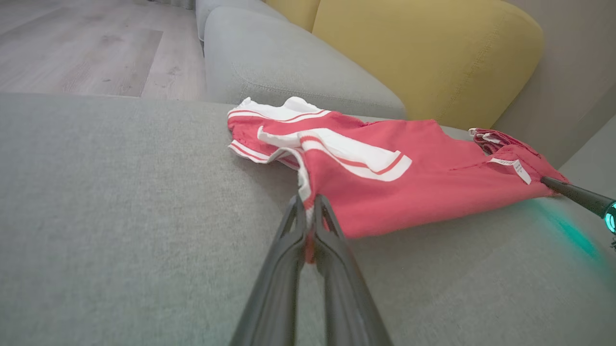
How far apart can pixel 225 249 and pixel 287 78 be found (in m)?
0.503

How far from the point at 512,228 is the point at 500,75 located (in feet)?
2.031

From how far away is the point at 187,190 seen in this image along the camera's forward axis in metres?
0.174

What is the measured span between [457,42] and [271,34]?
57.8cm

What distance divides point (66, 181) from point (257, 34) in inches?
31.04

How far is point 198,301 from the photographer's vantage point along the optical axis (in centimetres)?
12.2

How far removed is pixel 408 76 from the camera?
78.2cm

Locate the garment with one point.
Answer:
(409,182)

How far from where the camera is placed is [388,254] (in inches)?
7.07

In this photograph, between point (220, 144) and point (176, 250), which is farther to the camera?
point (220, 144)

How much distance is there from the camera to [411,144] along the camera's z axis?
0.333 m

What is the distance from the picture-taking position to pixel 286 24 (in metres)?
1.142

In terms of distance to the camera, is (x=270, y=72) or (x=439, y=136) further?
(x=270, y=72)

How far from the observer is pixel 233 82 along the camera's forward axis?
0.537 metres

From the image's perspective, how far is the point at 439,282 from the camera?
175mm

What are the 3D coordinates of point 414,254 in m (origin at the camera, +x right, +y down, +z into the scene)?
(0.086, 0.058, 0.187)

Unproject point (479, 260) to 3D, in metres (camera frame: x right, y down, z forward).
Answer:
(0.153, 0.069, 0.205)
